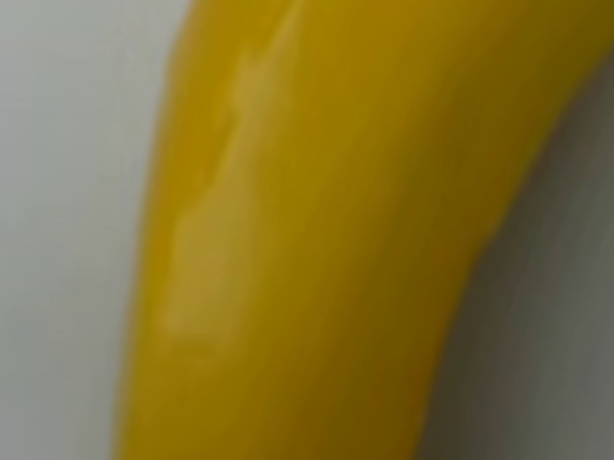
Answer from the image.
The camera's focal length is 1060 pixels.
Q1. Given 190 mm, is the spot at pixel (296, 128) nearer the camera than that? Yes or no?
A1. yes

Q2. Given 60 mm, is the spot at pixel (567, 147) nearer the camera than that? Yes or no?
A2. no

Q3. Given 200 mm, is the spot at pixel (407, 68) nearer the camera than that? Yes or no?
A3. yes

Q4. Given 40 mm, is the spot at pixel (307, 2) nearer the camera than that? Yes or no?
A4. no

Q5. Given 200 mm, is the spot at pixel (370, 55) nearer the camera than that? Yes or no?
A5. yes

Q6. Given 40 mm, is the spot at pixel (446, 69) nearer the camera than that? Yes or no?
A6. no

